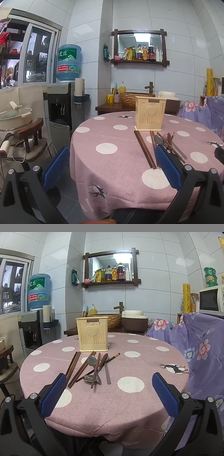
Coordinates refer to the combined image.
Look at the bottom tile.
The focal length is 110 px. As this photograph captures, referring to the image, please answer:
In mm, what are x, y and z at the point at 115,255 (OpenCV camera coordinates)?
(62, -1212, 1069)

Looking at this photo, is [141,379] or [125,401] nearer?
[125,401]

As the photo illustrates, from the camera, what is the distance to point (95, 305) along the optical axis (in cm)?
134.7

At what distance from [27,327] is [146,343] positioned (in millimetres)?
1141

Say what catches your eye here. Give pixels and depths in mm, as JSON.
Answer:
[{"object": "holder", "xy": [92, 336], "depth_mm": 465}, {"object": "wooden spoon", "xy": [104, 358], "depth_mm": 380}, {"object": "metal spoon", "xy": [91, 360], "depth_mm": 372}]

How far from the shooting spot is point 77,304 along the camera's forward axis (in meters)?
1.23

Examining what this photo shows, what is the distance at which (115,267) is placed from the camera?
3.554 feet

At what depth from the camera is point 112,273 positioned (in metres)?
1.10

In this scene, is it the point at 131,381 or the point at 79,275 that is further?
the point at 79,275

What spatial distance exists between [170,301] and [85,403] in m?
1.41

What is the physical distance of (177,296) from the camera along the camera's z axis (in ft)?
3.57

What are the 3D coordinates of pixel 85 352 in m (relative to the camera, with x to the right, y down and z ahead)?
(-0.123, 0.039, 0.478)

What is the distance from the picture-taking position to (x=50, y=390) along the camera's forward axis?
7.0cm

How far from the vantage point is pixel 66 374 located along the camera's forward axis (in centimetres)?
29.8

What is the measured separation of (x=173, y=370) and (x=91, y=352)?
0.34 m

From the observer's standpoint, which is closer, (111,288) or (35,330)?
(35,330)

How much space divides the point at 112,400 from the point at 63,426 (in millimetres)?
122

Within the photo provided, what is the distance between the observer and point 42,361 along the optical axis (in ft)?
1.24
